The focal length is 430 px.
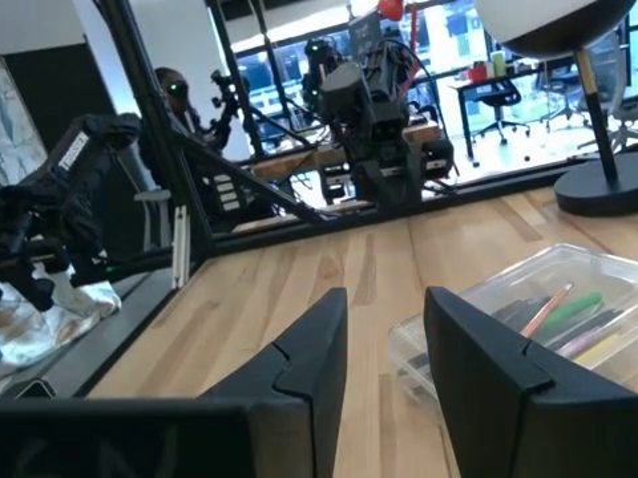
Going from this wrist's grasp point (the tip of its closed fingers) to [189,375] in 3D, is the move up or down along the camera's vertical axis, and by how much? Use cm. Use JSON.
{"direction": "down", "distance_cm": 12.5}

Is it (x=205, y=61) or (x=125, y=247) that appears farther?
(x=205, y=61)

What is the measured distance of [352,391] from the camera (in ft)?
1.221

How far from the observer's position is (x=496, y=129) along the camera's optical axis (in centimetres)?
408.2

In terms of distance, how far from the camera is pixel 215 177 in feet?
2.720

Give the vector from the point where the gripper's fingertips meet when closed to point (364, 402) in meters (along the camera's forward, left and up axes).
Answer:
(0.246, -0.019, -0.117)

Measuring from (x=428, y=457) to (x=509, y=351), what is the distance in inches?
10.13

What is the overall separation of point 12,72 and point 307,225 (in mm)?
2856

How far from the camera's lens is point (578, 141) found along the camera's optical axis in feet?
11.637

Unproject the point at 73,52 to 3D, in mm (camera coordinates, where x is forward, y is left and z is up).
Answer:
(2785, 1509, 1156)

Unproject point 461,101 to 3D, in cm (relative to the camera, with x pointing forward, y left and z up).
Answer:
(399.3, -135.7, 130.4)

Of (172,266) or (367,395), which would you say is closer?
(367,395)

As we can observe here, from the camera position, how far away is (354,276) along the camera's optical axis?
1.907ft

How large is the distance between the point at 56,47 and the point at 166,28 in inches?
27.36

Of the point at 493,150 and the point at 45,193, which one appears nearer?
the point at 45,193

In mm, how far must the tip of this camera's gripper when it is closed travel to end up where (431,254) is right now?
494

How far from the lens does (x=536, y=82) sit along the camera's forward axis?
3937mm

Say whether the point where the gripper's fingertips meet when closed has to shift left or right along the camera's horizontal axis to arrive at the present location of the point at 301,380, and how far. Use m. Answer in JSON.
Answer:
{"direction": "left", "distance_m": 0.022}

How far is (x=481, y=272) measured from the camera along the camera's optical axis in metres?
0.499

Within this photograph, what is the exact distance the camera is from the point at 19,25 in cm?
281.3

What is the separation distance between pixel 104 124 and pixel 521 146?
12.462 feet

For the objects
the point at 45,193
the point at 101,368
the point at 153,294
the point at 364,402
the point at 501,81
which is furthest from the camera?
the point at 501,81

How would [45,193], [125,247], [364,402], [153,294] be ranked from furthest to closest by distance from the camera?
[125,247] > [45,193] > [153,294] > [364,402]

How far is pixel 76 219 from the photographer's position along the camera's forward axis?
0.839 metres

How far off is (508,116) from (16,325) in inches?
165.62

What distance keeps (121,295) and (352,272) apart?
448 mm

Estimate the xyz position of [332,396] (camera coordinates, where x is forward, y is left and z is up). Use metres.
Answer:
(0.076, -0.003, -0.028)
